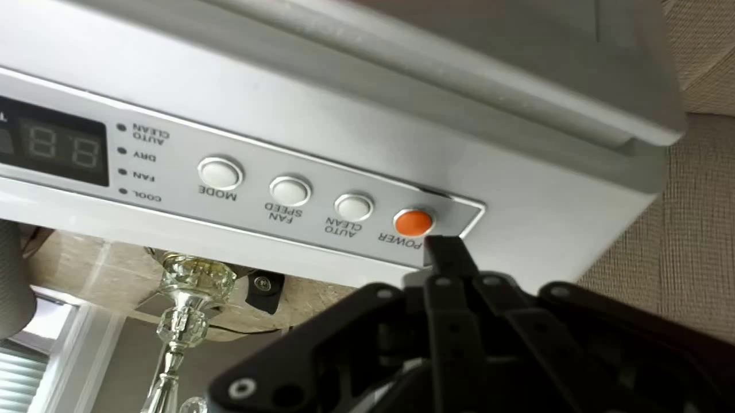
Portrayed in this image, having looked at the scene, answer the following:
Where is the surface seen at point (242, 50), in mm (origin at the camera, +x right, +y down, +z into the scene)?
(-38, -48, 126)

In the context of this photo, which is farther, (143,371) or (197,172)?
(143,371)

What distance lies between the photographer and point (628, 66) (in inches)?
6.37

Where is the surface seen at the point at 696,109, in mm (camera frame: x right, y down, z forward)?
(490, -150, 634)

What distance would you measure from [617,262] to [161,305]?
88.4 cm

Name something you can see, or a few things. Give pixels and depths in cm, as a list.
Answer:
- label [396, 238]: 18.4 cm
- power button [414, 222]: 17.5 cm
- display [63, 143]: 14.1 cm
- small lamps [123, 171]: 15.1 cm
- panel [252, 186]: 15.9 cm
- auto clean button [353, 207]: 16.7 cm

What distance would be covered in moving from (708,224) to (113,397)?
1.319 meters

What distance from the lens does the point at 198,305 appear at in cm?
61.1

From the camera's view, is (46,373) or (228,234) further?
(46,373)

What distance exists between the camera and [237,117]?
0.138 meters

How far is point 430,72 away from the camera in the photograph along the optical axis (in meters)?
0.142

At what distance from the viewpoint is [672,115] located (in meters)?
0.160

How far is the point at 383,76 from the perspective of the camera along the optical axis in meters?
0.141

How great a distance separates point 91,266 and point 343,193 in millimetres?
837

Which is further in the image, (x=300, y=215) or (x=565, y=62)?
(x=300, y=215)

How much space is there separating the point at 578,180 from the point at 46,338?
1292 millimetres

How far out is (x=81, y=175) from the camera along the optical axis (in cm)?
15.2

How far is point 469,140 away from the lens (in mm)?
149
